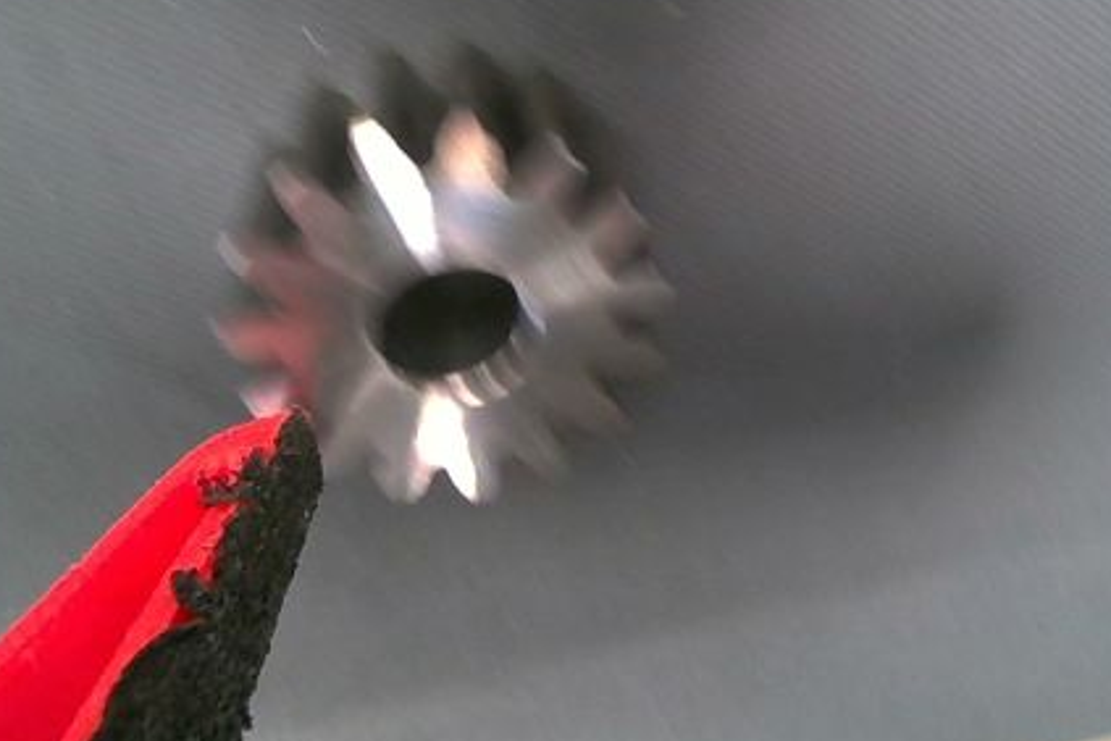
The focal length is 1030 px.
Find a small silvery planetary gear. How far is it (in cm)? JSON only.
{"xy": [455, 292], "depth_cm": 10.1}
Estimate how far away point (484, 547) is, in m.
0.143
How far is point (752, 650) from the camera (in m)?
0.165
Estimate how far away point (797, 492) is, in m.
0.151
